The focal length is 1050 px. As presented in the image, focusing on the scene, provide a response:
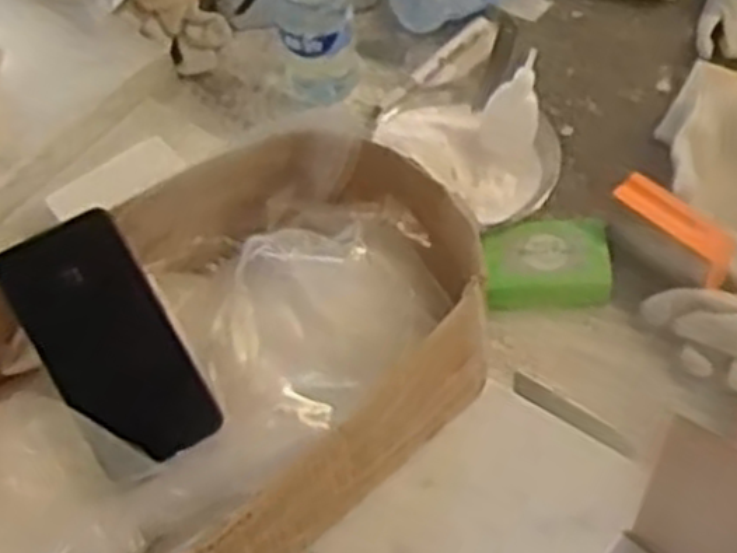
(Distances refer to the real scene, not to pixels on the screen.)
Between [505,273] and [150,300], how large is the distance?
0.825 feet

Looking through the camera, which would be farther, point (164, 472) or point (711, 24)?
point (711, 24)

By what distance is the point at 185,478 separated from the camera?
663mm

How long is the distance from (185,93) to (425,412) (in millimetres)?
390

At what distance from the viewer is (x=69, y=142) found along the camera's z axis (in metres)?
0.85

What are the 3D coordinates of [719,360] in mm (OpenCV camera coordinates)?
(244, 59, 714)

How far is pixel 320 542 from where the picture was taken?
67.0 cm

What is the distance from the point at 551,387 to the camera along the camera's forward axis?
2.423 feet

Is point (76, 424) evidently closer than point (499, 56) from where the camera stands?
Yes

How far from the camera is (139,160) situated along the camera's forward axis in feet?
2.66

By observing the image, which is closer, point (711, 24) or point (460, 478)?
point (460, 478)

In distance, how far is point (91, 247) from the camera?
26.67 inches

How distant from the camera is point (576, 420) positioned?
72.5 centimetres

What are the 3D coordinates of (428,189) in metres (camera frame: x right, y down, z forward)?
(0.041, -0.060, 0.721)

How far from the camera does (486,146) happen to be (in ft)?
2.66

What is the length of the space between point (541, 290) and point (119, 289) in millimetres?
295

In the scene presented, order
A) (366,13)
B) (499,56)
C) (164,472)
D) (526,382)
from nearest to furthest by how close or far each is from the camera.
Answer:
1. (164,472)
2. (526,382)
3. (499,56)
4. (366,13)

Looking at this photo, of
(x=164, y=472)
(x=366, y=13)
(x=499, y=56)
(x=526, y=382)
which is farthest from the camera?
(x=366, y=13)

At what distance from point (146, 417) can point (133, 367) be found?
3.2cm

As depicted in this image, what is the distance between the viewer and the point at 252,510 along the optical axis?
587 mm

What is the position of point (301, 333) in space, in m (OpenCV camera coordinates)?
(-0.044, 0.039, 0.713)

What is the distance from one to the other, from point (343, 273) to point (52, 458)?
0.710 ft

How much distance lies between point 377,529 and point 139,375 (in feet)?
0.59
